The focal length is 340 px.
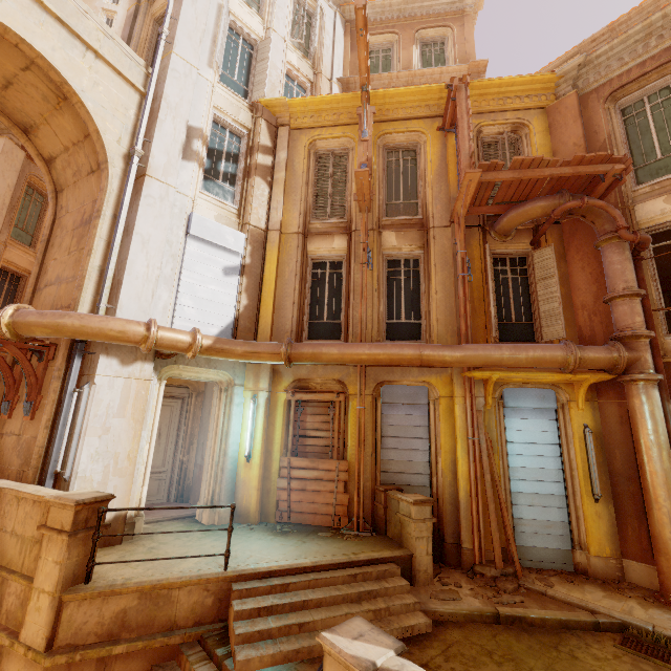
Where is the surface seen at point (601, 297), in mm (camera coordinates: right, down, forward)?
(6424, -925, 8109)

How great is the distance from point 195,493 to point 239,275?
6.22 meters

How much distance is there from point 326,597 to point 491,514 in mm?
3924

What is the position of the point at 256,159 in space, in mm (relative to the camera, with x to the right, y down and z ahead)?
(-2440, -5414, 10344)

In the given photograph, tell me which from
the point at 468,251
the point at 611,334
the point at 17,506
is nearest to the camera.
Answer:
the point at 17,506

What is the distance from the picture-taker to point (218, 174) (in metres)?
9.89

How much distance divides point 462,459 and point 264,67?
13221 millimetres

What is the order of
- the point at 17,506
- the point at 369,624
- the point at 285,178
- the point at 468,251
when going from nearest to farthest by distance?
the point at 369,624, the point at 17,506, the point at 468,251, the point at 285,178

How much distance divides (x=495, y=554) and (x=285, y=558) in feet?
14.1

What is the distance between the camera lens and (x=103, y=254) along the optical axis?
24.3 ft

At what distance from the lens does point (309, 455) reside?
8570 mm

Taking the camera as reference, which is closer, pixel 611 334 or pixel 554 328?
pixel 611 334

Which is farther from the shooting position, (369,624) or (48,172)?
(48,172)

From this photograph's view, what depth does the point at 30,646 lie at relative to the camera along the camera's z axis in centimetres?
449

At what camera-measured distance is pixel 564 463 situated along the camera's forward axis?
305 inches

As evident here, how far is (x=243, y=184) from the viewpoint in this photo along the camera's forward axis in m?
10.1

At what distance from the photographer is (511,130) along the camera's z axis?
10211 mm

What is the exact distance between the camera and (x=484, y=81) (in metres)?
9.87

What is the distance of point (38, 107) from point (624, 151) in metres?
14.4

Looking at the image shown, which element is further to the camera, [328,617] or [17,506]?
[17,506]

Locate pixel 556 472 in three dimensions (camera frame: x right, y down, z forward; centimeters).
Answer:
(512, 318, 779)

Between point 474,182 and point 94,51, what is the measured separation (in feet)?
30.1

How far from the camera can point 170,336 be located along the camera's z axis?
710cm
